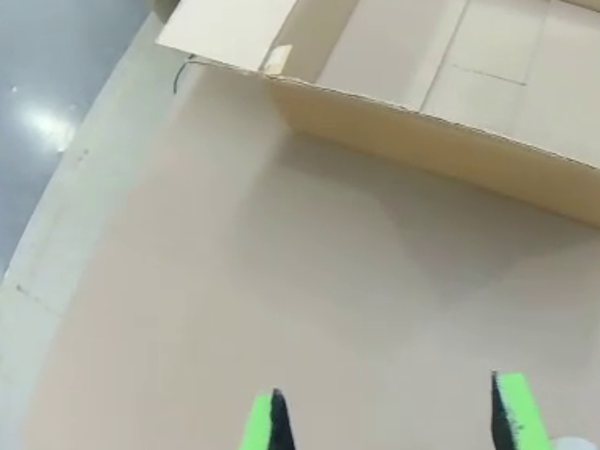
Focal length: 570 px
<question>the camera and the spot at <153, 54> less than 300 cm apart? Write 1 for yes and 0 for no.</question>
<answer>1</answer>
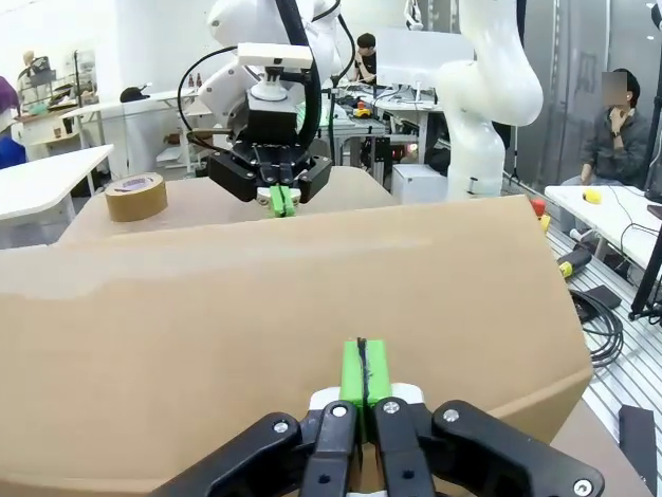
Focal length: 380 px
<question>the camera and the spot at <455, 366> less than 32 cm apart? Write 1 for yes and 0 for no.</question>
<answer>1</answer>
